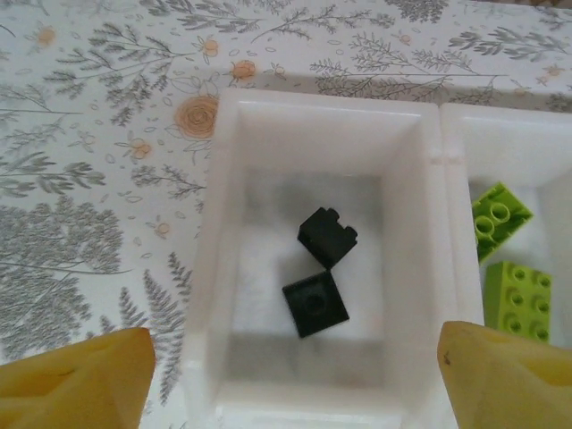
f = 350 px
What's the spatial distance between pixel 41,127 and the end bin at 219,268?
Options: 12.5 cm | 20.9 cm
20.9 cm
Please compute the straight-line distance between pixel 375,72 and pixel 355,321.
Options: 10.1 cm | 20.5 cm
20.5 cm
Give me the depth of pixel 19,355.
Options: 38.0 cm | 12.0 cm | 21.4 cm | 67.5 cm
21.4 cm
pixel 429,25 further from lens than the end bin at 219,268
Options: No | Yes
Yes
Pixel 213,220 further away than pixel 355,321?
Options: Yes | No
No
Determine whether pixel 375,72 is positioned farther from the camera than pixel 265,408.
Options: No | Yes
Yes
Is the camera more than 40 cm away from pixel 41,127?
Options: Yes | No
No
